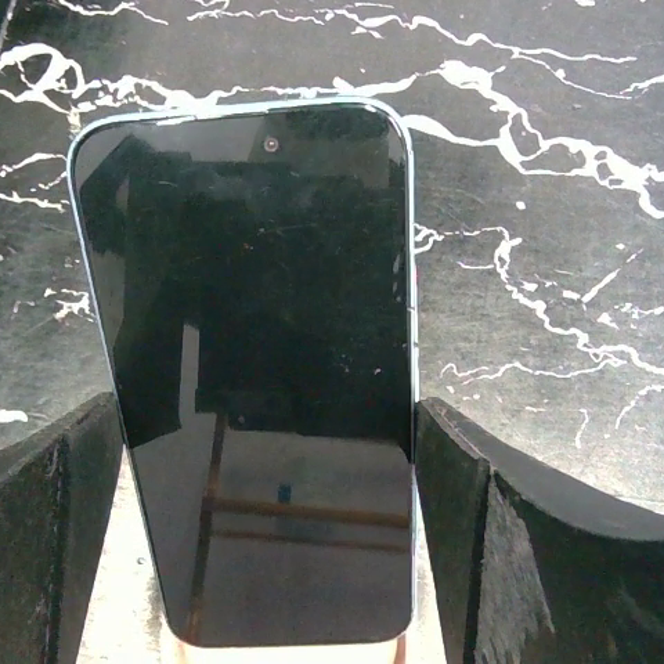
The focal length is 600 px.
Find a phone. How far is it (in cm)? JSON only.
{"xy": [244, 201], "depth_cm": 12.4}
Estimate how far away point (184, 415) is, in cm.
14.3
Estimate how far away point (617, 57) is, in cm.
23.9
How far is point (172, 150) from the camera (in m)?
0.120
